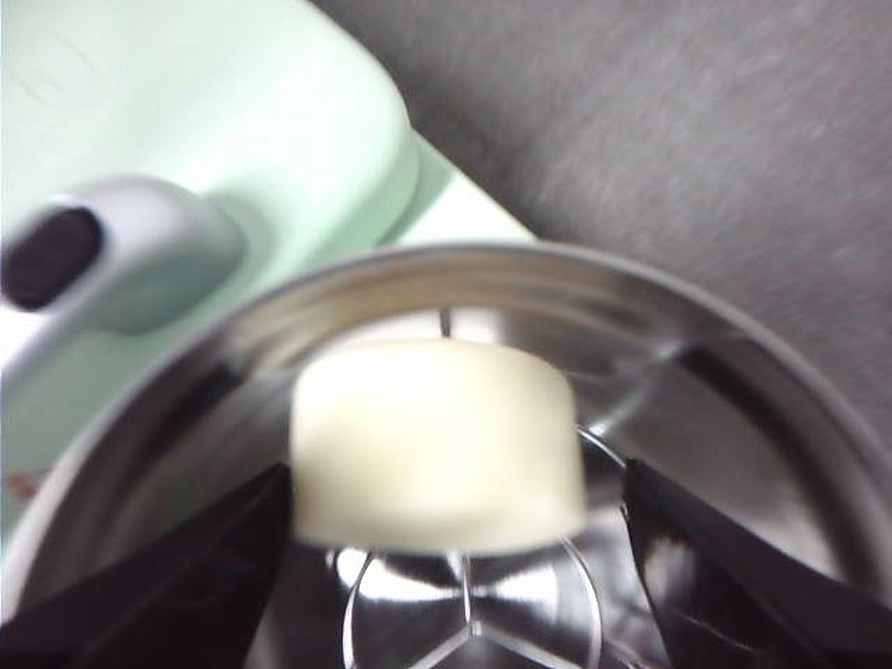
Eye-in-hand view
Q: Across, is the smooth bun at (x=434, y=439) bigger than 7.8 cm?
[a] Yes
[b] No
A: [b]
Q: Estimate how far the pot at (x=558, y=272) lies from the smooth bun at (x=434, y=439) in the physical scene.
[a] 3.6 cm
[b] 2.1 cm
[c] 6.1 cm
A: [a]
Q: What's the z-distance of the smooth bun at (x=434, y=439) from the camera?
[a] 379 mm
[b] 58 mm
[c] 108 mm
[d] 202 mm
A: [c]
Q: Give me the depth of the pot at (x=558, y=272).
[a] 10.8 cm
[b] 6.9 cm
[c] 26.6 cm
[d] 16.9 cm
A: [a]
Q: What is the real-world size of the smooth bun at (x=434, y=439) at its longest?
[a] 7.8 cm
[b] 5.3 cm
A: [b]
